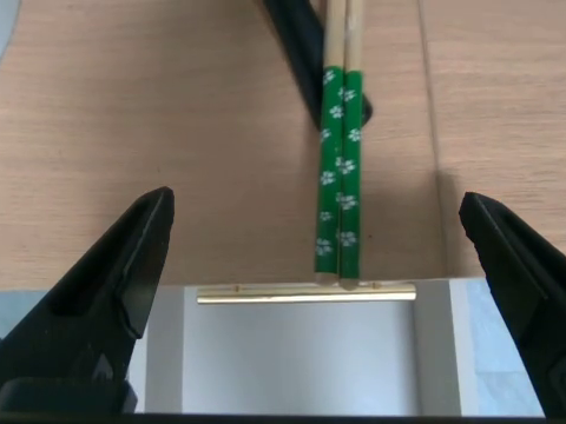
Does pixel (535, 173) lie farther from the camera than pixel (216, 343)? Yes or no?
No.

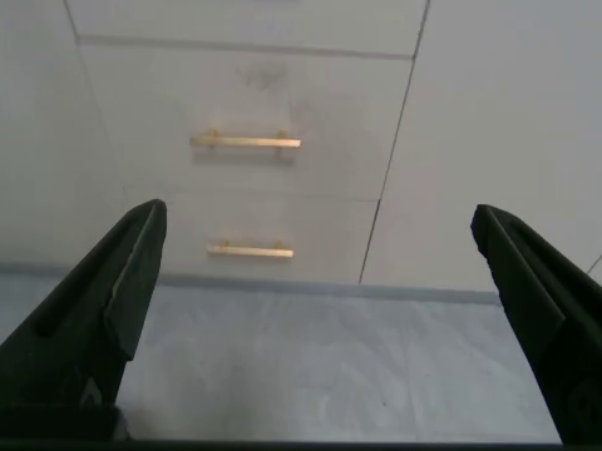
Does pixel (73, 90) lie farther from the camera than the bottom drawer at (269, 226)? Yes or no?
No.

